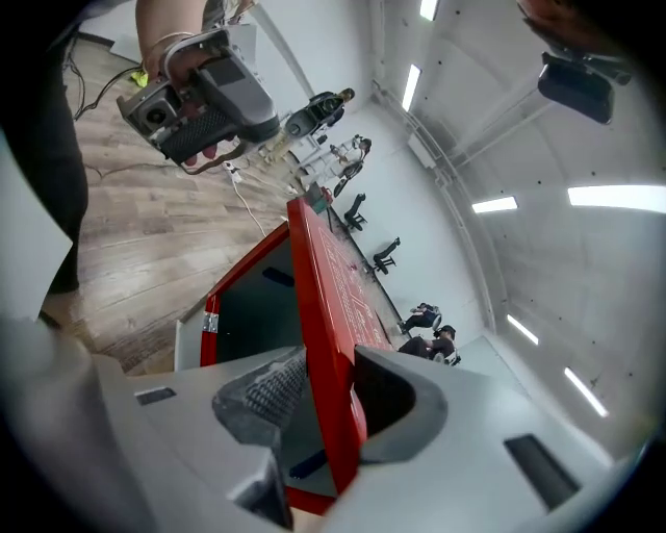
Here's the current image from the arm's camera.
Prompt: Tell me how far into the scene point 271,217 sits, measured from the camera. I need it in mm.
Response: 1282mm.

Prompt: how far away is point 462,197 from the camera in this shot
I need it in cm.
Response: 312.8cm.

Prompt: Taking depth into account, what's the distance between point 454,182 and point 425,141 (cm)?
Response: 124.5cm.

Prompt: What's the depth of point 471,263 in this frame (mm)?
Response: 3756mm.

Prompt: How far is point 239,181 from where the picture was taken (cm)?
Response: 109.5cm.

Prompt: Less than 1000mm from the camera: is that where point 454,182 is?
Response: No.

